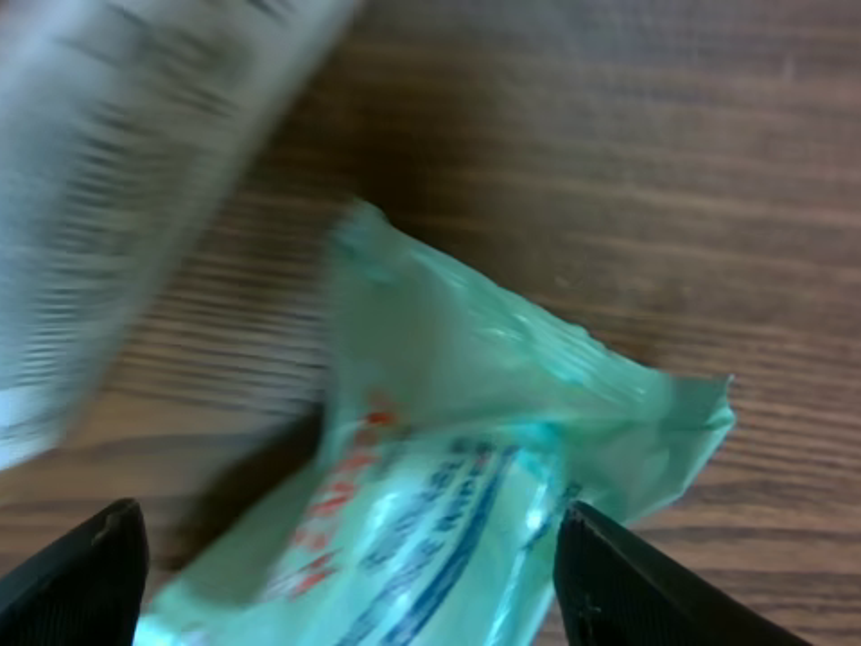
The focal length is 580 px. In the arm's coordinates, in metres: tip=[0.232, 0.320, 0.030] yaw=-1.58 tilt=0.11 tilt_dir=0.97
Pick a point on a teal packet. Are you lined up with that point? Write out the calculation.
Teal packet: pixel (494, 422)
Spot straight below the gripper: (356, 472)
Gap right in the image ≈ 0.026 m
Gap up in the image ≈ 0.009 m
Image right, in the arm's axes = (cos(yaw), sin(yaw)) = (cos(-1.58), sin(-1.58)) = (-0.009, -1.000)
Image up, in the arm's axes = (-sin(yaw), cos(yaw)) = (1.000, -0.009)
Move = gap right × image right + gap up × image up = 0.026 × (-0.009, -1.000) + 0.009 × (1.000, -0.009) = (0.009, -0.026) m
New position = tip + move = (0.232, 0.320) + (0.009, -0.026) = (0.241, 0.294) m
Distance to move = √(0.009² + (-0.026)²) = 0.028 m
Lined up (within 0.02 m)? 0.028 ≥ 0.02, so no
